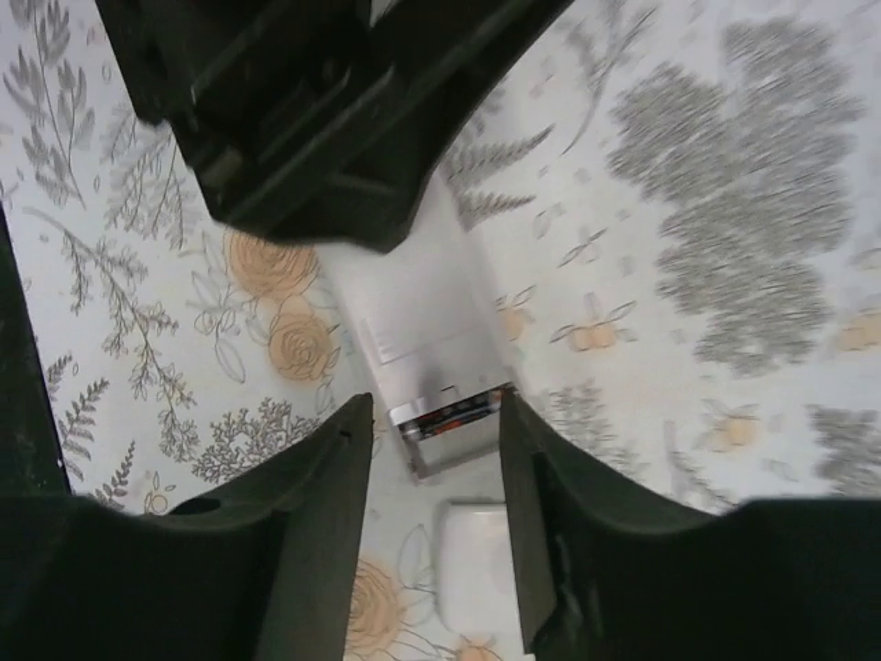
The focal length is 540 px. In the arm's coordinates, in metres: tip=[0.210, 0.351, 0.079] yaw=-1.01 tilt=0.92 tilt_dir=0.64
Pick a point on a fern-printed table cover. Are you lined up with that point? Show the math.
Fern-printed table cover: pixel (665, 179)
Going straight down, the gripper lands at: (450, 394)
Gap right in the image ≈ 0.080 m
Gap up in the image ≈ 0.080 m
Image right, in the arm's axes = (cos(yaw), sin(yaw)) = (cos(-1.01), sin(-1.01)) = (0.532, -0.847)
Image up, in the arm's axes = (-sin(yaw), cos(yaw)) = (0.847, 0.532)
Move = gap right * image right + gap up * image up = 0.080 * (0.532, -0.847) + 0.080 * (0.847, 0.532) = (0.110, -0.025) m
New position = tip + move = (0.210, 0.351) + (0.110, -0.025) = (0.320, 0.326) m
Length of the move = sqrt(0.110^2 + (-0.025)^2) = 0.113 m
Lined up (within 0.02 m)? 0.113 >= 0.02, so no
